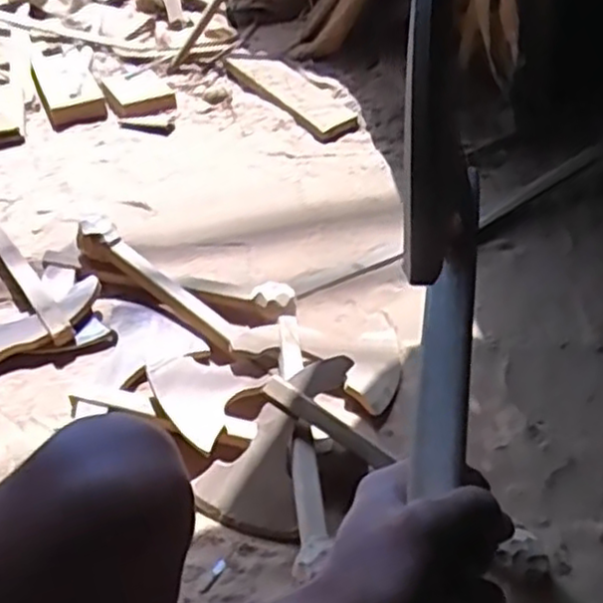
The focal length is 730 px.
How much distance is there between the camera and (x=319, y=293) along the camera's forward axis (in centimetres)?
108.4

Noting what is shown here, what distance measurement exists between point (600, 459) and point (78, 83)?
1139 mm

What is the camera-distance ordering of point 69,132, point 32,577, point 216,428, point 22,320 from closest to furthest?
point 32,577 → point 216,428 → point 22,320 → point 69,132

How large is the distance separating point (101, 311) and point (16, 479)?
0.686 m

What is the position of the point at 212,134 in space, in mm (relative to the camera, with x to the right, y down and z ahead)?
(-161, -302, 1329)

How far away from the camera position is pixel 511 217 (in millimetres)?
1207

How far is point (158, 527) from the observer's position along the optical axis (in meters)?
0.389

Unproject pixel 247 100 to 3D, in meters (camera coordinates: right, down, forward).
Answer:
(-0.101, -0.378, 1.375)

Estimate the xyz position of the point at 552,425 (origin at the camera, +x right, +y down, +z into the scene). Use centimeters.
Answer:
(33.8, 16.7, 96.6)

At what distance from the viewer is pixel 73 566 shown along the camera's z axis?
387 mm

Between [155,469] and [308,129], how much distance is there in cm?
106.4

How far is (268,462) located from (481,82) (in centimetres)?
91.5

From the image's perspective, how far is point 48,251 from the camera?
1.081 metres

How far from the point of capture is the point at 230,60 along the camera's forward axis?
56.41 inches

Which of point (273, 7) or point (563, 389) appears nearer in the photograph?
point (563, 389)

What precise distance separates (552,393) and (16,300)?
76.5 centimetres

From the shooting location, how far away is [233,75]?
4.708 ft

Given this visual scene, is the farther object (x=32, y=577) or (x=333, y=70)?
(x=333, y=70)

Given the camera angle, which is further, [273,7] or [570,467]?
[273,7]

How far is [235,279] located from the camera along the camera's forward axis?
3.581ft

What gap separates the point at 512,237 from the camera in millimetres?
1179

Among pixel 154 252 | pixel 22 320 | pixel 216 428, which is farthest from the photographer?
pixel 154 252

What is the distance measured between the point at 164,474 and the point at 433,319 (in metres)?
0.162
